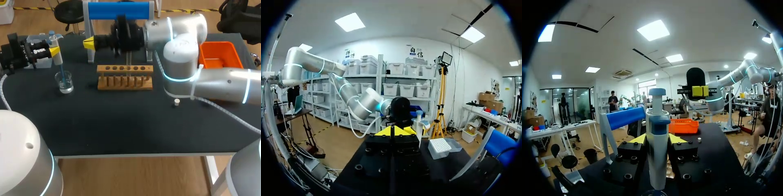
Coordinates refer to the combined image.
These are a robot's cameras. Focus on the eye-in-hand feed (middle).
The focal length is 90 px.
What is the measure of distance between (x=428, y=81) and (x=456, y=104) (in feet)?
4.92

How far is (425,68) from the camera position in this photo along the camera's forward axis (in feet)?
5.14

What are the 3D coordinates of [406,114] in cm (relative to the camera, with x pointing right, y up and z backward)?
(4.8, -6.6, -29.8)

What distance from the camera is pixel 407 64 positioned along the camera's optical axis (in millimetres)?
1614

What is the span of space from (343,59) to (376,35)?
1280mm

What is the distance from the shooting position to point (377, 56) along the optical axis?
216.7 cm

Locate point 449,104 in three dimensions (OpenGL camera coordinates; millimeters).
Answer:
(1584, -249, -2060)

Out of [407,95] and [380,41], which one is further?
[380,41]

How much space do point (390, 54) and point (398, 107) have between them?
2.16 metres

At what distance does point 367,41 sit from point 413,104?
7.465 ft

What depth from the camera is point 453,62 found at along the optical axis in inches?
77.01

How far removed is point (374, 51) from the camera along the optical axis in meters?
2.17

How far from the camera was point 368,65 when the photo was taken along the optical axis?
1.67 metres

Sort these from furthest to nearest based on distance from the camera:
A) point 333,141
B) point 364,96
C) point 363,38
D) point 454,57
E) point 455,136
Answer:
point 363,38
point 454,57
point 455,136
point 333,141
point 364,96

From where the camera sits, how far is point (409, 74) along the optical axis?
164.0 cm

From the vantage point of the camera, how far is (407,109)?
30.1cm

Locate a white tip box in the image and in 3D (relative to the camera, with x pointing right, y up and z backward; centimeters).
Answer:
(440, 147), at (26.1, -28.7, -35.8)

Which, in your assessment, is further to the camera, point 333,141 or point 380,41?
point 380,41
